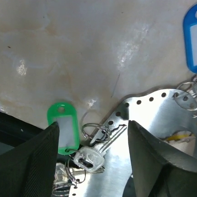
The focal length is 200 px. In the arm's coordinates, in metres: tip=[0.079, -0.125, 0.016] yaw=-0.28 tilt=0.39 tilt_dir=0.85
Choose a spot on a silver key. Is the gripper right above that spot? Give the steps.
Silver key: at (98, 155)
Spot straight below the gripper: (92, 117)
Offset right in the picture ~ 0.005 m
Offset up in the picture ~ -0.034 m
Picture right, in the arm's axes = (cos(yaw), sin(yaw)) = (cos(-0.28), sin(-0.28)) = (0.961, -0.276)
Picture up, in the arm's axes = (-sin(yaw), cos(yaw)) = (0.276, 0.961)
Move = offset right * picture right + offset up * picture up = 0.005 * (0.961, -0.276) + (-0.034) * (0.276, 0.961) = (-0.005, -0.034) m
Goal = tip + move = (0.079, -0.125) + (-0.005, -0.034) = (0.074, -0.159) m
Distance to move = sqrt((-0.005)**2 + (-0.034)**2) = 0.034 m
Lined up (within 0.02 m)? 0.034 >= 0.02, so no
